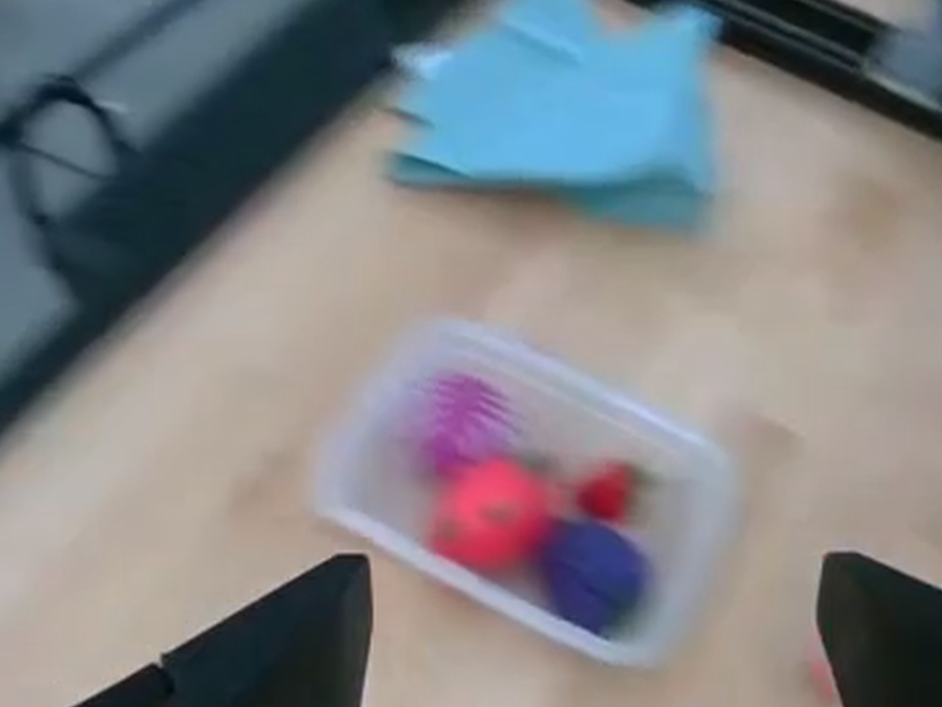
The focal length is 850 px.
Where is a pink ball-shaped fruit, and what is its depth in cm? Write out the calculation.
Position in the image: (471, 431)
Opposite edges: (417, 436), (507, 401)
Apparent size = √((507 − 417)² + (436 − 401)²) = 97 px
Real size ≈ 4.9 cm
Depth = focal length × real size ÷ apparent size = 850 × 4.9 ÷ 97 = 42.9 cm
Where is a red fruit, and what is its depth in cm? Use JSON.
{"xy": [609, 494], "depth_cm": 41.5}
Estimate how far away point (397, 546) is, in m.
0.367
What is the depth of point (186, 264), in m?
0.487
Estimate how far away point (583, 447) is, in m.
0.439
